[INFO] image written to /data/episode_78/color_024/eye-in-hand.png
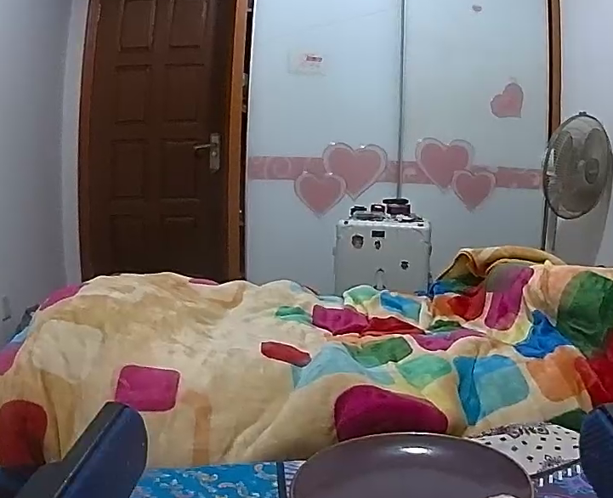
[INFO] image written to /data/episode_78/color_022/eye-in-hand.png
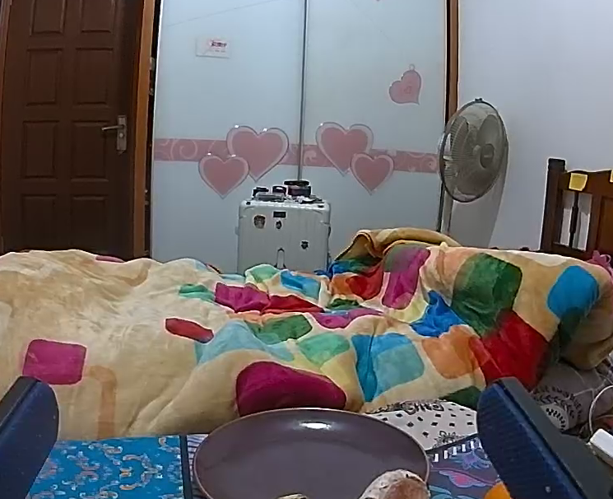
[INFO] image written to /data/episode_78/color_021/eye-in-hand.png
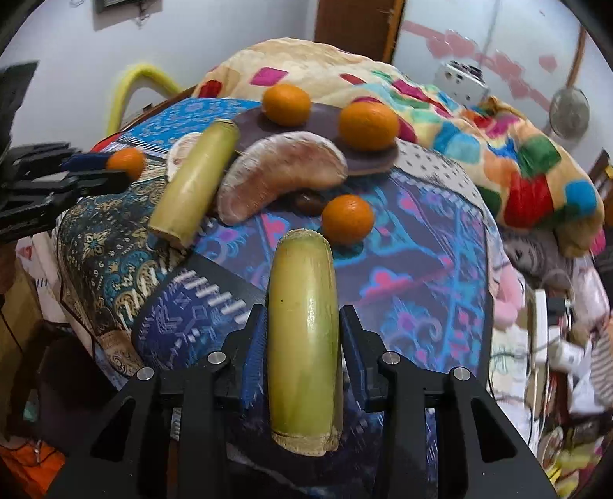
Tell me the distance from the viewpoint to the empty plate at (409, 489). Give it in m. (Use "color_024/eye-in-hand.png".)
0.40m

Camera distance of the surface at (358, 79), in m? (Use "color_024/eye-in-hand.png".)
2.22m

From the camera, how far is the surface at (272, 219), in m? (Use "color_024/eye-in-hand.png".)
2.28m

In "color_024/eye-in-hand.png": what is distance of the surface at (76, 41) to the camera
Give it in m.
2.60m

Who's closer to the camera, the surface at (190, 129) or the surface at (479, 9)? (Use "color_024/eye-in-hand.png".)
the surface at (479, 9)

